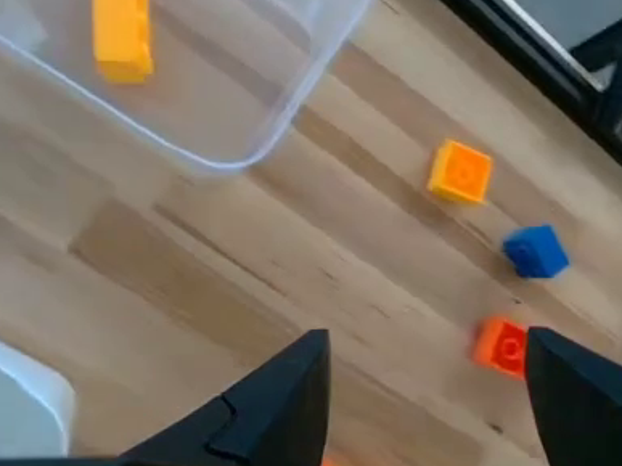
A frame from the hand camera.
### Shifting the yellow-orange block located at x=122, y=50 which way, right or left in the camera view, would widen the horizontal gap between it and the orange-red block located at x=500, y=344?
left

### After rotating the image a quarter turn to the right, would the yellow-orange block located at x=122, y=50 sit below or above the orange block located at x=462, y=167?
above

### Measuring in pixels up from the bottom edge of the photo, is the orange-red block located at x=500, y=344 at a lesser height than the orange block located at x=462, y=167?
yes

### Because of the orange-red block located at x=500, y=344, which side of the frame is the safe lane, left or right?
left

### If the orange block located at x=462, y=167 gets towed away from the middle of the image, which side goes first, right or left?
right

